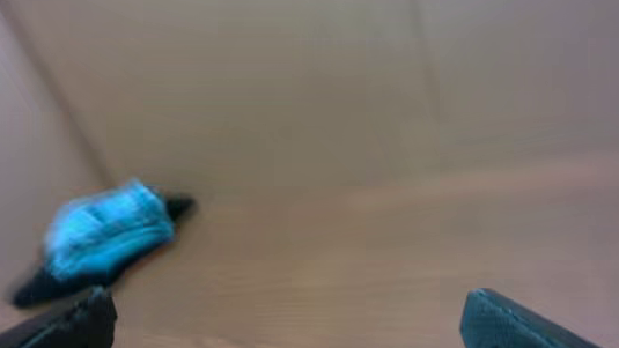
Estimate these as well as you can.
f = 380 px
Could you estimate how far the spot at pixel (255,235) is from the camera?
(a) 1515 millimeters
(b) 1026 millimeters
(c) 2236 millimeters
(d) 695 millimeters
(d) 695 millimeters
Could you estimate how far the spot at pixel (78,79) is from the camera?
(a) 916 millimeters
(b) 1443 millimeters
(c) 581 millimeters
(a) 916 millimeters
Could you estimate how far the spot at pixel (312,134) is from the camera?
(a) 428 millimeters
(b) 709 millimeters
(b) 709 millimeters
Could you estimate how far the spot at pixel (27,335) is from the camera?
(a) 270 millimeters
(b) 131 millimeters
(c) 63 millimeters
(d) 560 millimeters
(c) 63 millimeters
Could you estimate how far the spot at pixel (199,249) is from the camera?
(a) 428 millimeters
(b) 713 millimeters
(b) 713 millimeters
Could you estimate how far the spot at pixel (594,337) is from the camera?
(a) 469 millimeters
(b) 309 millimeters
(b) 309 millimeters
